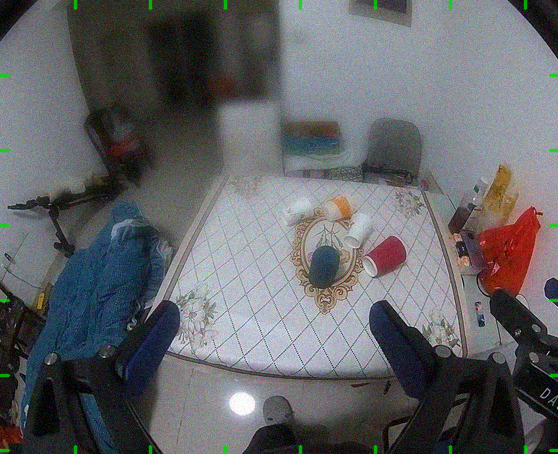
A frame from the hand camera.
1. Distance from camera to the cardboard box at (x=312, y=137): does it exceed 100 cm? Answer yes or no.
Yes.
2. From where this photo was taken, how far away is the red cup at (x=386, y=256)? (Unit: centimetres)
56.1 cm.
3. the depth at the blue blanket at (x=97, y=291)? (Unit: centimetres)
81.8 cm.
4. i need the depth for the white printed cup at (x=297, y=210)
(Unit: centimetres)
70.1 cm.
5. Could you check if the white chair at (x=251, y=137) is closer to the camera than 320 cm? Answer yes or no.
Yes.
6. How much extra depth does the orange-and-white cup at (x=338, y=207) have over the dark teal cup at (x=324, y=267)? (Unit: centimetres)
18.2 cm.
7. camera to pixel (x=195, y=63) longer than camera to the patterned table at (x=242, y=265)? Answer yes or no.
Yes.
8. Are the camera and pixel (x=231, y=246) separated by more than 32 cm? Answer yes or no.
Yes.
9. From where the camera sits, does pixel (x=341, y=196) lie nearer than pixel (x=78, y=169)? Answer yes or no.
Yes.
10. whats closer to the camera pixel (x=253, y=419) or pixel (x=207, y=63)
Pixel (x=253, y=419).
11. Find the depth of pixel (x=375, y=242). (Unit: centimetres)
67.8 cm.
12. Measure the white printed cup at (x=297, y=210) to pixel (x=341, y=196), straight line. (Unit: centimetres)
15.2 cm.
